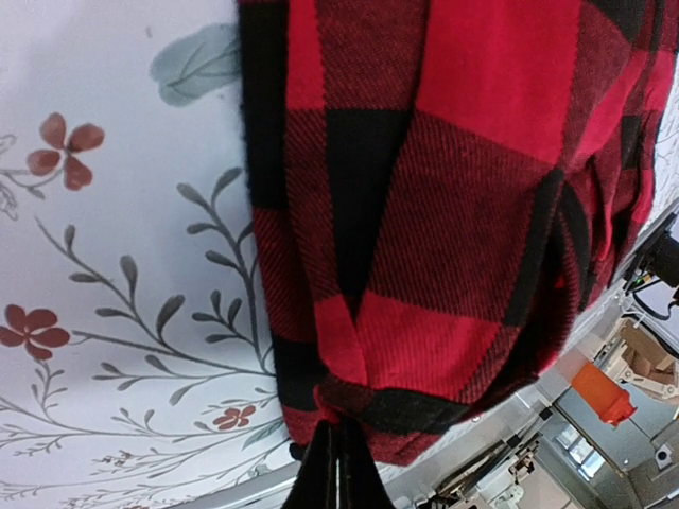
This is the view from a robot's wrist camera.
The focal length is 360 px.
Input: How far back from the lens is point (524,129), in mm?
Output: 62 mm.
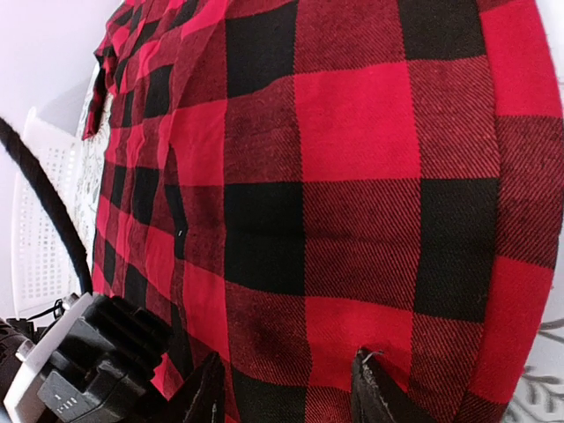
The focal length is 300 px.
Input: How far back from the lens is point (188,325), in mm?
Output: 137 mm.
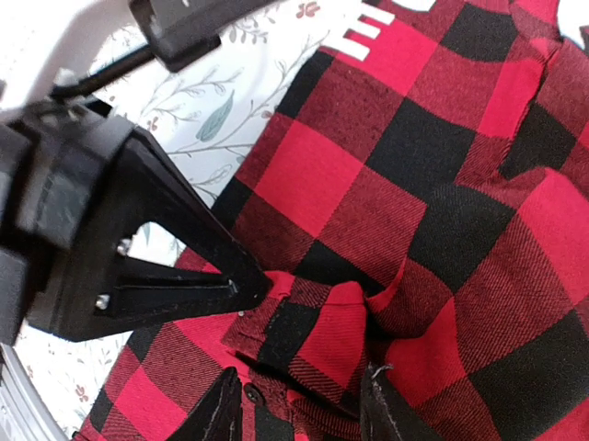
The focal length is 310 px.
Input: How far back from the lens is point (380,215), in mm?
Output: 129 mm.
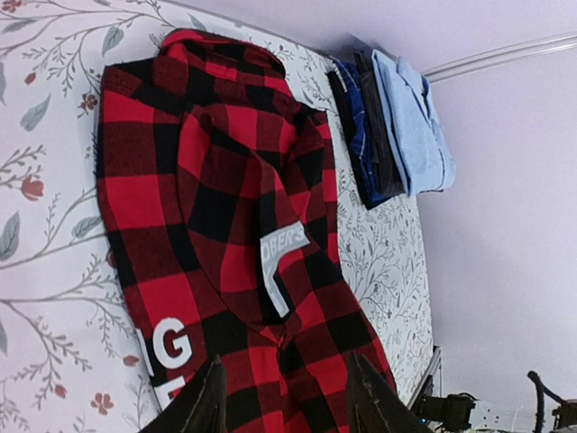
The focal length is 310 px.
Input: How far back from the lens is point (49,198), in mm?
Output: 157 mm.
